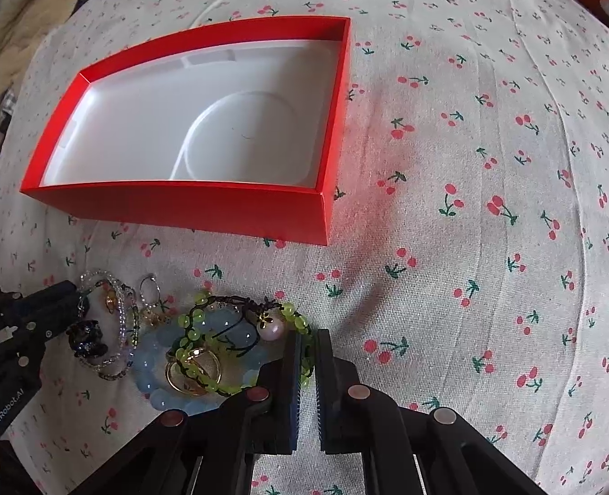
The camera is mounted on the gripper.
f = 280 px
1. Depth of point <280, 376> from the viewer?
around 81 mm
2. Checking: how far is point <436, 268> from my camera right now?
around 110 mm
3. Which one's further back, point <334, 67> or point <384, 147>?
point <384, 147>
4. Depth check: which is nearer the camera, point <291, 109> or point <366, 214>?
point <291, 109>
5. please estimate depth for point <167, 293>
around 129 mm
6. Point <436, 268> and point <291, 109>: distance?
around 90 mm
7. Now find how far point <384, 147> is from point <280, 376>.
around 115 mm
